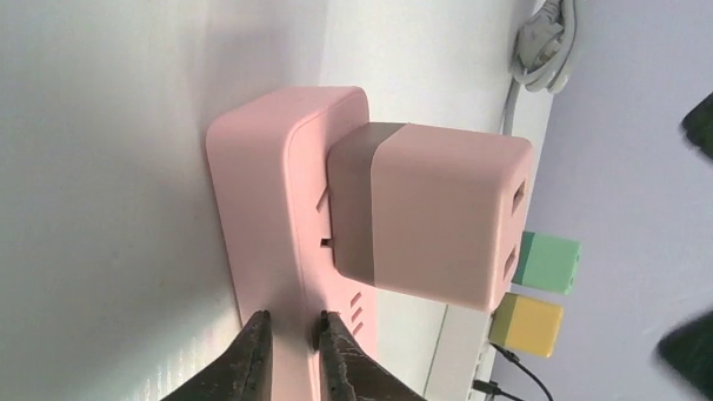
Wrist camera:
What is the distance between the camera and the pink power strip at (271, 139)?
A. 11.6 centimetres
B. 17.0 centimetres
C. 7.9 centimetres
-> A
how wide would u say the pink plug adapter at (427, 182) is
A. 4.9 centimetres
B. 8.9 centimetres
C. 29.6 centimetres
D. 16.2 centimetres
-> A
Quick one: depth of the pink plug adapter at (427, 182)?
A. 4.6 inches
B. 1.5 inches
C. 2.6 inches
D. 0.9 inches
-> A
